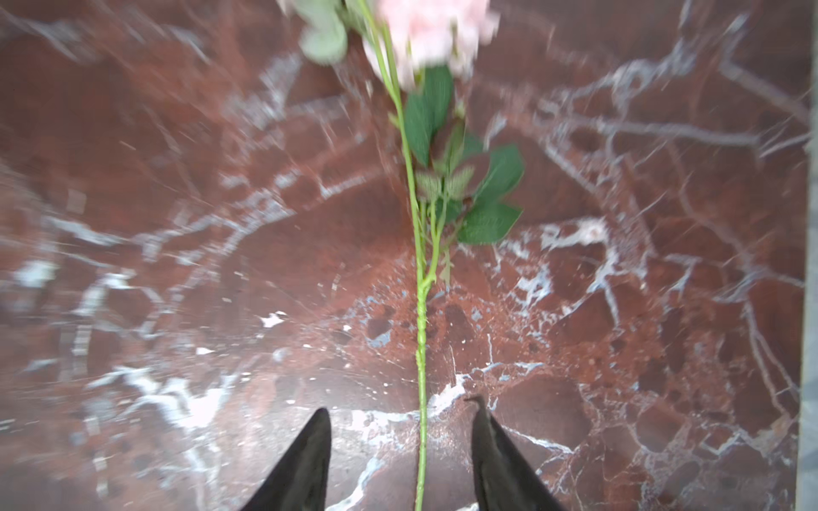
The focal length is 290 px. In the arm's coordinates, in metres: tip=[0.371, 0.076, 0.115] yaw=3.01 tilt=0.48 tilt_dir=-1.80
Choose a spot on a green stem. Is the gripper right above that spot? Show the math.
Green stem: at (420, 354)
Spot straight below the gripper: (393, 334)
Error right in the image ≈ 0.019 m
Error up in the image ≈ -0.013 m
Image right, in the arm's axes = (cos(yaw), sin(yaw)) = (cos(3.01), sin(3.01)) = (-0.991, 0.131)
Image up, in the arm's axes = (-sin(yaw), cos(yaw)) = (-0.131, -0.991)
Move = error right × image right + error up × image up = 0.019 × (-0.991, 0.131) + (-0.013) × (-0.131, -0.991) = (-0.017, 0.015) m
New position = tip + move = (0.371, 0.076) + (-0.017, 0.015) = (0.354, 0.091) m
Length of the move = √((-0.017)² + 0.015²) = 0.023 m
Lined up (within 0.02 m)? 0.023 ≥ 0.02, so no
